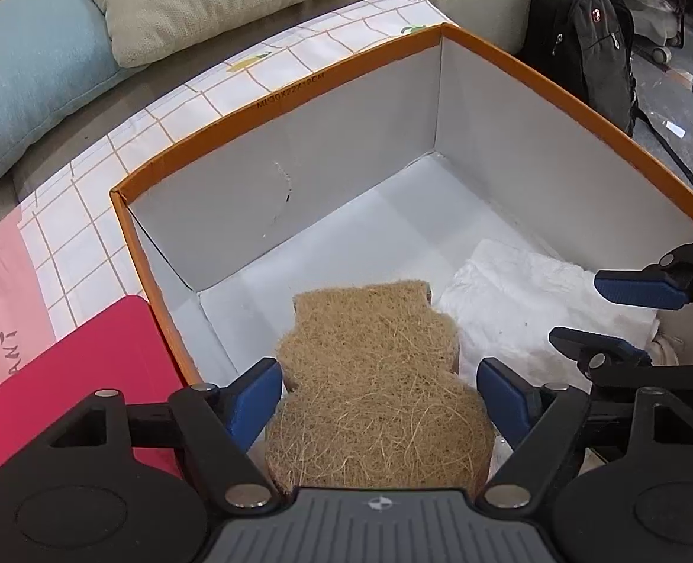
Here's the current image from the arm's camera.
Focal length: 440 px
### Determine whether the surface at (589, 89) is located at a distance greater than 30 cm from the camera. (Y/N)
Y

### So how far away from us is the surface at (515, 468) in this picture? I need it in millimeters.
65 mm

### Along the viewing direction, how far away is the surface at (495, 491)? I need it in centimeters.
6.1 cm

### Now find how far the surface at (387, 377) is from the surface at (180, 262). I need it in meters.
0.158 m

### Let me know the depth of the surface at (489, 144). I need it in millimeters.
264 mm

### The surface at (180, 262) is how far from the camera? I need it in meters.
0.246 m

